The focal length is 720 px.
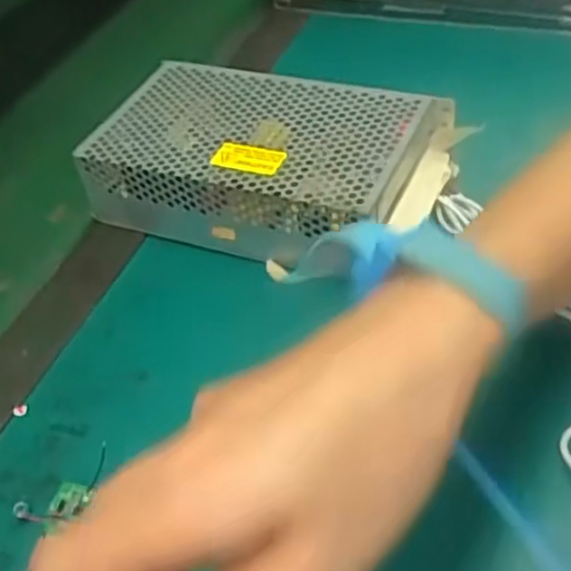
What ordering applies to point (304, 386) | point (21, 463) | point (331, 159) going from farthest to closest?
1. point (331, 159)
2. point (21, 463)
3. point (304, 386)

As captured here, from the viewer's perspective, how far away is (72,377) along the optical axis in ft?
1.201

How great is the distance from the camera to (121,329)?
15.07 inches

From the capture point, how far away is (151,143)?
41.3 cm

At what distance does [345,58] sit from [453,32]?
9.3 centimetres

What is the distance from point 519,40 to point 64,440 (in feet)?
1.432

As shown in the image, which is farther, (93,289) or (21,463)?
(93,289)

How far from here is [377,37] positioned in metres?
0.595

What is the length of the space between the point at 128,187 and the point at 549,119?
0.347m

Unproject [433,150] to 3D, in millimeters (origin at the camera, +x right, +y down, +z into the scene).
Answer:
(88, -80, 427)

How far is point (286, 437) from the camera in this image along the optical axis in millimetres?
178

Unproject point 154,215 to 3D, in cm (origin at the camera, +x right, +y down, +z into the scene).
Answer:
(-7.6, -4.1, 42.2)

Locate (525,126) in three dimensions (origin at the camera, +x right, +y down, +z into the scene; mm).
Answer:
(193, -128, 577)

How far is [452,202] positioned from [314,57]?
27.1cm

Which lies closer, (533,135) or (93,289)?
(93,289)

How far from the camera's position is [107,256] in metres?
0.426

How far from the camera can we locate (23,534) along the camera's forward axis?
30.8 centimetres

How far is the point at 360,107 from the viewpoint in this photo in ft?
1.355

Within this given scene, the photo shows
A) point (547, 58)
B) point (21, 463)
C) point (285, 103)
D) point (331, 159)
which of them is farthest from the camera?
point (547, 58)

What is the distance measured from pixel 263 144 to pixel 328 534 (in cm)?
27.0

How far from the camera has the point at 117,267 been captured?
41.7cm
